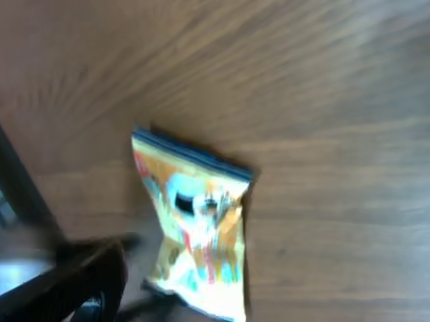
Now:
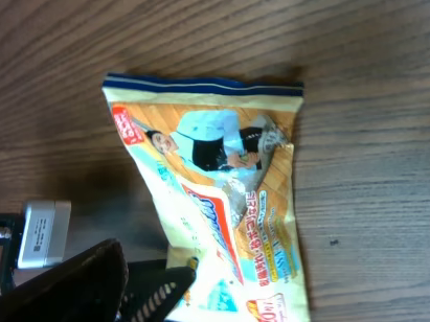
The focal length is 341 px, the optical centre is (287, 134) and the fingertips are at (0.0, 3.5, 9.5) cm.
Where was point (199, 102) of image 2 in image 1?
[184, 168]
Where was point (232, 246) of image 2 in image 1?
[194, 257]
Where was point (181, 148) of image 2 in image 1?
[169, 194]
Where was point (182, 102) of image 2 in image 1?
[174, 165]
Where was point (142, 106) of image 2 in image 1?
[151, 159]
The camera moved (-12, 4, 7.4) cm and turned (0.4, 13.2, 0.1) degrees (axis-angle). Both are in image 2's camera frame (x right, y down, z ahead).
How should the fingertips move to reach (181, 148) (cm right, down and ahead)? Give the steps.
Match in image 1: (169, 194)
Lens distortion: small
Without the rotation = (169, 194) rotated by (-0.4, -13.2, -0.1) degrees = (71, 204)
Parallax in x = 71 - 181 = -110 px
Pixels from centre = 71 - 287 = -216 px
Depth = (focal length * move right - pixels from centre * move ahead) / parallax = (341 * (-12) - (-216) * 7.4) / (-110) = (-4092 - (-1598.4)) / (-110) = -2493.6 / (-110) = 22.7 cm
Right of the camera = (x - centre x) * depth / focal length = (181 - 287) * 22.7 / 341 = -7.1 cm
Down from the camera = (y - centre y) * depth / focal length = (148 - 134) * 22.7 / 341 = 0.9 cm
From the fingertips = (right, down, depth) - fingertips = (-7.1, 0.9, 22.7) - (0.0, 3.5, 9.5) = (-7.1, -2.6, 13.2) cm
If I closed now, would that point be between the fingertips? no
